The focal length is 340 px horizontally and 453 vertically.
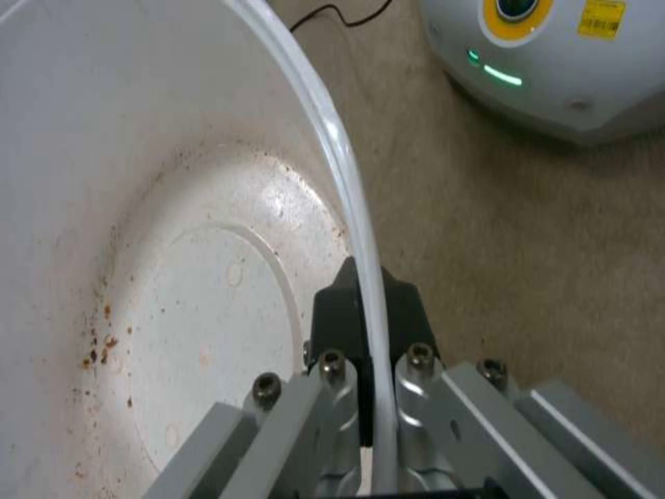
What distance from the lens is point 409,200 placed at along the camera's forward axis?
764 mm

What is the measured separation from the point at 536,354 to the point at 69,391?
0.681 m

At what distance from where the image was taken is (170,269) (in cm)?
19.5

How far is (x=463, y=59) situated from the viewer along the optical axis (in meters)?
0.538

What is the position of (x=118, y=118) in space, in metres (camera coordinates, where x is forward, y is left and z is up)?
(0.174, 0.112, 0.051)

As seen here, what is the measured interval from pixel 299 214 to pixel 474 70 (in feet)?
1.566

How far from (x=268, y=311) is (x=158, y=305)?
70 mm

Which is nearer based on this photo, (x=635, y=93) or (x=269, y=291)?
(x=269, y=291)

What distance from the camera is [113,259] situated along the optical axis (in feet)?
0.657

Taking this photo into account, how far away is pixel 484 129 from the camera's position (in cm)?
68.5

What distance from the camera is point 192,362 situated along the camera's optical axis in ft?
0.599

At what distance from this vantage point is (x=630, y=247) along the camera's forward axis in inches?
21.84

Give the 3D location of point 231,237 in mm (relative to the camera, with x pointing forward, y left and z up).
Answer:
(187, 56, 5)

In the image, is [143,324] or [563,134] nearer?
[143,324]

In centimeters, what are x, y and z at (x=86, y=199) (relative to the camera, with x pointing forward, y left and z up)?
(18.7, 13.8, 2.1)

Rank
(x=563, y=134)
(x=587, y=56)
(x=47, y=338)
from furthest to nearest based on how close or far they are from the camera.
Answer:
(x=563, y=134)
(x=587, y=56)
(x=47, y=338)

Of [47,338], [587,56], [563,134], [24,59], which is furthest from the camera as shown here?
[563,134]

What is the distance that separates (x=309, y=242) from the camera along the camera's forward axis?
17.2 centimetres

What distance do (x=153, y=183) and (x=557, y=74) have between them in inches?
19.58

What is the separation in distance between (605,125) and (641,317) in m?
0.247

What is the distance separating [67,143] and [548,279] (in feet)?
2.272

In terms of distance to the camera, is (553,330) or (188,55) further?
(553,330)

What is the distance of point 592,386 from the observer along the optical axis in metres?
0.572
